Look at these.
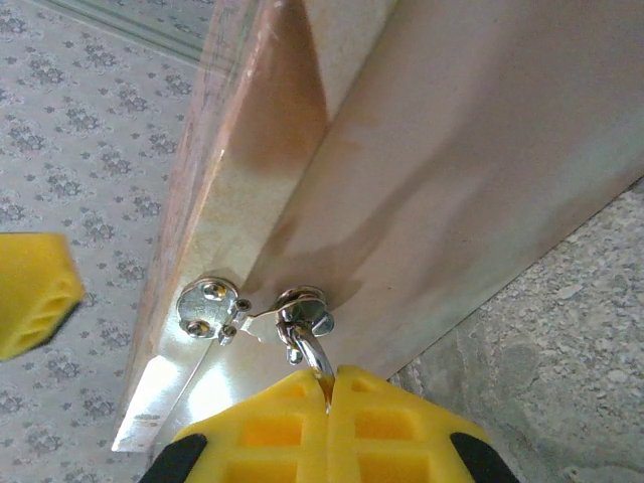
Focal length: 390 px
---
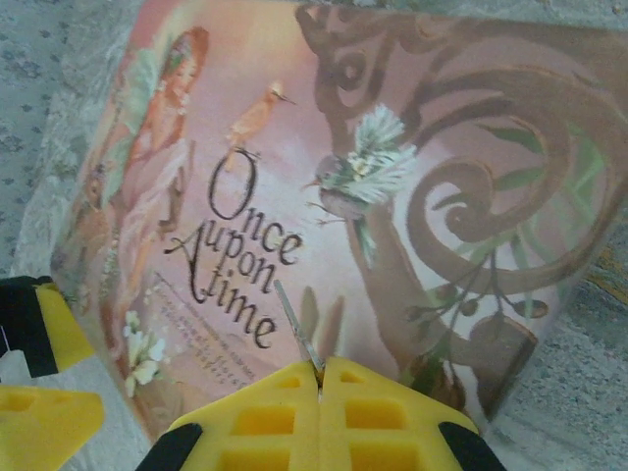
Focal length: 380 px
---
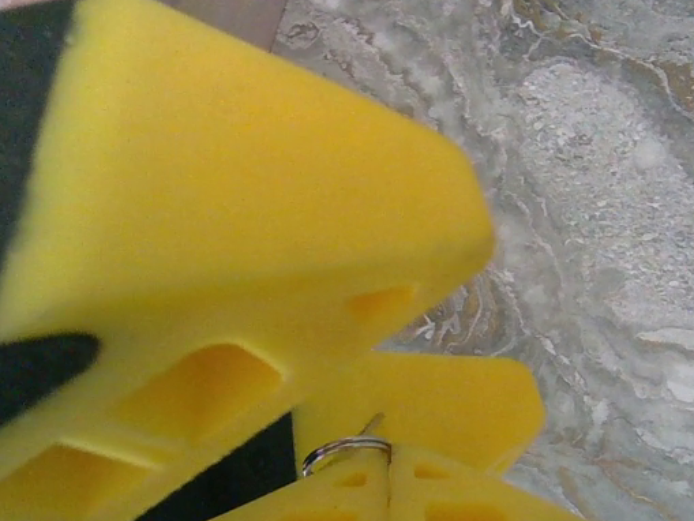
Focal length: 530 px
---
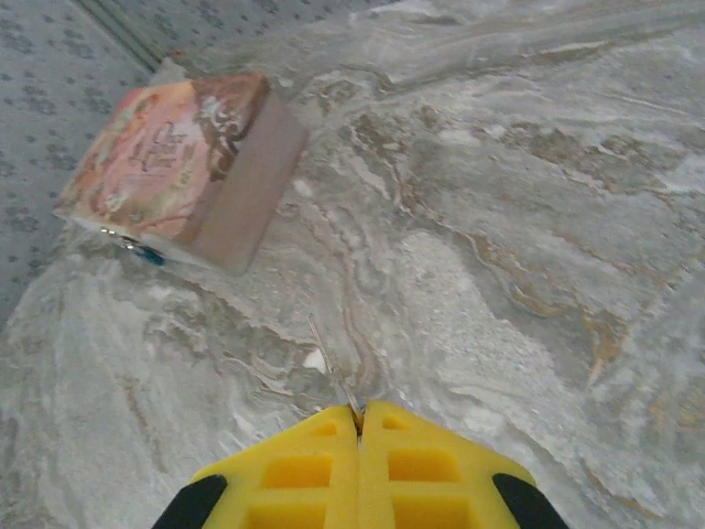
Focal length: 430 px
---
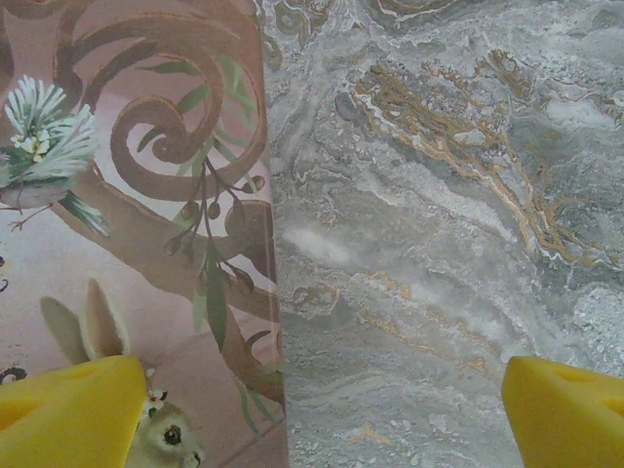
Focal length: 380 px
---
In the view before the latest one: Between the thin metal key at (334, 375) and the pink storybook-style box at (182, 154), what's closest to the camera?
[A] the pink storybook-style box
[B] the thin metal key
B
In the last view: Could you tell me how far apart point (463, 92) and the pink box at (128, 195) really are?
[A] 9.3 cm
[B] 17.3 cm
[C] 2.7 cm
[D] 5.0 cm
B
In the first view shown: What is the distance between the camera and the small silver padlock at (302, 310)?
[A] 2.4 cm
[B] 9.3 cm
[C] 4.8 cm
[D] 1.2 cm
B
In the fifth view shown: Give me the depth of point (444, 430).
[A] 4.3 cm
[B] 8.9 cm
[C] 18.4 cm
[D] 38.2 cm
C
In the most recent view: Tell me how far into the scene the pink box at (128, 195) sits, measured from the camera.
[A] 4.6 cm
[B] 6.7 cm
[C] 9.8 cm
C
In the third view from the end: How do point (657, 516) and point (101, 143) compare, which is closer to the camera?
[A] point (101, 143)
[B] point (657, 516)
A
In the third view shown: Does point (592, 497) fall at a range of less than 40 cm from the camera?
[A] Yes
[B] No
A
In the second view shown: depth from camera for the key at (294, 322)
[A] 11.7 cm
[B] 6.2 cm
A
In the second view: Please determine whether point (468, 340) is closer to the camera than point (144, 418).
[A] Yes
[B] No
A
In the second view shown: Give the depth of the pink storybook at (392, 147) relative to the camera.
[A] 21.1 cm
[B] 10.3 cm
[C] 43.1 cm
B
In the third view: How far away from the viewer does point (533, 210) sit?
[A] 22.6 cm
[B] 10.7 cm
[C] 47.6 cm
A
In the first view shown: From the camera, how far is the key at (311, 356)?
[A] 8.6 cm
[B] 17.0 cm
A
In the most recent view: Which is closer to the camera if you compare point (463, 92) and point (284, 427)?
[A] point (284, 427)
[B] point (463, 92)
A
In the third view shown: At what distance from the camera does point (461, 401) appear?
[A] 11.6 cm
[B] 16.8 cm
A
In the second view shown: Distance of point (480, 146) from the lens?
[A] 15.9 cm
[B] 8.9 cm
B
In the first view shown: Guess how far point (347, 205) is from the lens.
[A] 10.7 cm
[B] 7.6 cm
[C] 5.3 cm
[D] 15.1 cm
B
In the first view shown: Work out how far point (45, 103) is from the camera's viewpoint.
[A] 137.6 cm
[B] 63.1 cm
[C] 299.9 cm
B
